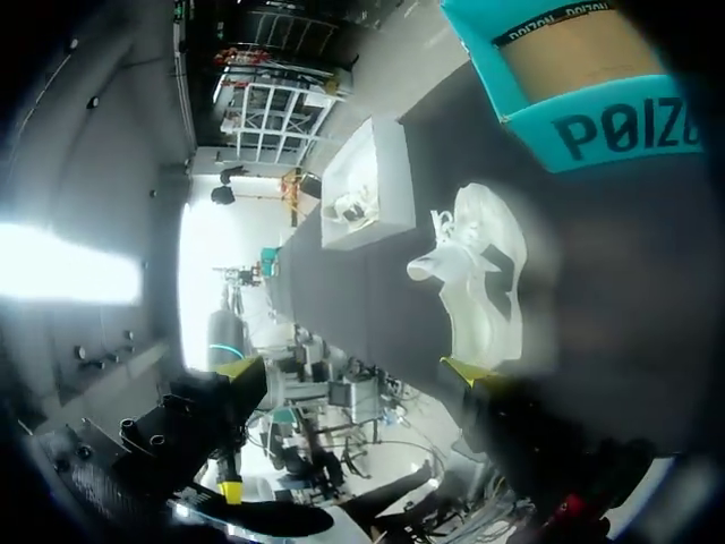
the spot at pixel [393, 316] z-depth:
61.4 cm.
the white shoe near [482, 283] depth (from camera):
27.6 cm.
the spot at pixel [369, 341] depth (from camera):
72.6 cm.
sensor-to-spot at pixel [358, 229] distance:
56.5 cm.
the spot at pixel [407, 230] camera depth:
55.4 cm.
